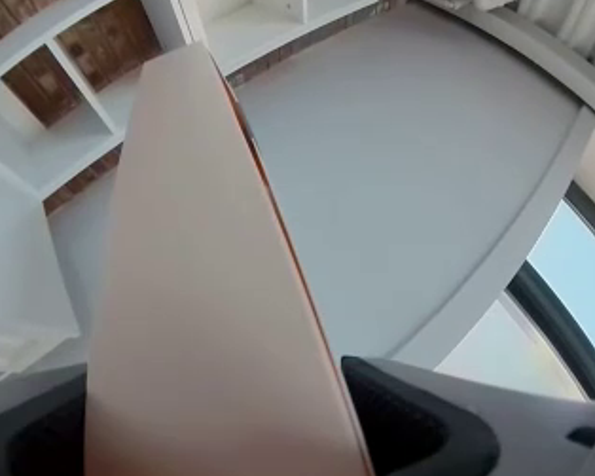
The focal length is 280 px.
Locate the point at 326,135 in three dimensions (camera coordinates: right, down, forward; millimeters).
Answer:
(103, -336, 923)

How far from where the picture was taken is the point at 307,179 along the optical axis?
2.822 ft

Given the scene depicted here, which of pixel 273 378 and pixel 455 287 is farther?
pixel 455 287

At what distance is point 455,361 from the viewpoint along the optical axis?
0.953 metres

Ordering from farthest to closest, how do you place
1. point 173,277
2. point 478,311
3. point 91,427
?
point 478,311
point 173,277
point 91,427

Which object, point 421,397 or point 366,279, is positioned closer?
point 421,397

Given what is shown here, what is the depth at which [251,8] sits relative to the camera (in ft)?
2.294

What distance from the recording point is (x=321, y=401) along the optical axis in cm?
7.2

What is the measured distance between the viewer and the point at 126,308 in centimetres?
8.8

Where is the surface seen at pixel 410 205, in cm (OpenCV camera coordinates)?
(32.9, -9.1, 83.1)

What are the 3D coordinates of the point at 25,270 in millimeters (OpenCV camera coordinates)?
(-436, 59, 337)

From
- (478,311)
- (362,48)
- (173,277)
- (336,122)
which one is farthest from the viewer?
(362,48)

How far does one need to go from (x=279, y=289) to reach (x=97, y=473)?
0.079 metres

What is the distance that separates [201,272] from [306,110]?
3.234 ft

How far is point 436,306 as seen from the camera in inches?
28.39

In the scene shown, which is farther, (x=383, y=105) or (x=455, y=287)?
(x=383, y=105)

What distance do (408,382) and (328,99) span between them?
3.477ft

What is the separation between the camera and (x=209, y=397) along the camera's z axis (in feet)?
0.235

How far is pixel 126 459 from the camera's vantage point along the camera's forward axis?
0.059 m

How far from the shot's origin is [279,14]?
67.7 cm

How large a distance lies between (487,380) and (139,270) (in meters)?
1.245

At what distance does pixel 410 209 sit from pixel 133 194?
0.819m

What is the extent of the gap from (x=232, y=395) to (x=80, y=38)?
895mm
